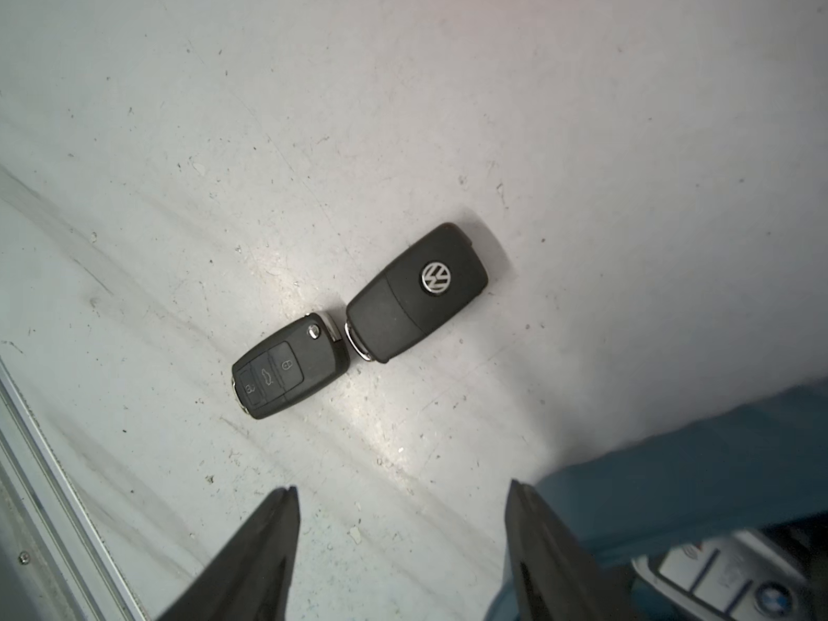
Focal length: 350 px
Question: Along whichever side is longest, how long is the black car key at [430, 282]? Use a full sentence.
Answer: The longest visible dimension of the black car key at [430, 282] is 67 mm.

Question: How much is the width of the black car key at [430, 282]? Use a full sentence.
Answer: Edge to edge, the black car key at [430, 282] spans 33 mm.

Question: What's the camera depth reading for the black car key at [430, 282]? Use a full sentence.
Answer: The depth of the black car key at [430, 282] is 146 mm.

